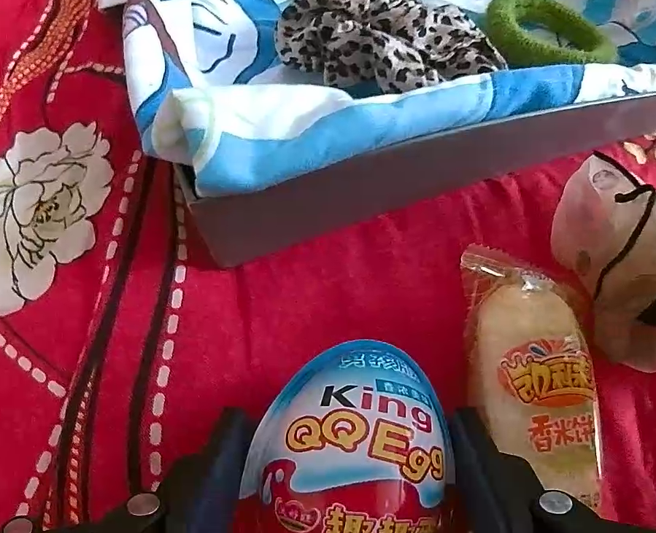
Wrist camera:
How much farther than the surface at (172, 517) is the surface at (319, 146) from the camera? Answer in a sentence.

My estimate is 5.0 centimeters.

How much farther than the surface at (438, 431) is the surface at (576, 109) from the camera? Answer in a sentence.

My estimate is 5.6 centimeters.

How much farther than the surface at (570, 243) is the surface at (344, 25) from the camera? Answer in a sentence.

My estimate is 3.0 centimeters.

